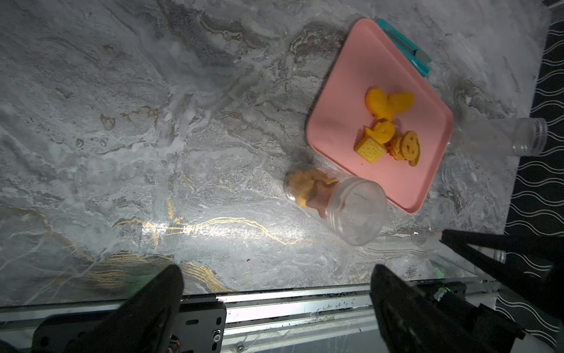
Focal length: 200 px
I want to add a text label beside the jar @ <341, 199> on its side facing the gripper. Should it go to the right or left of the jar? Answer: left
To hold on to the pink tray @ <371, 64> for as long as possible while panning, which way should the camera go, right or left? Answer: right
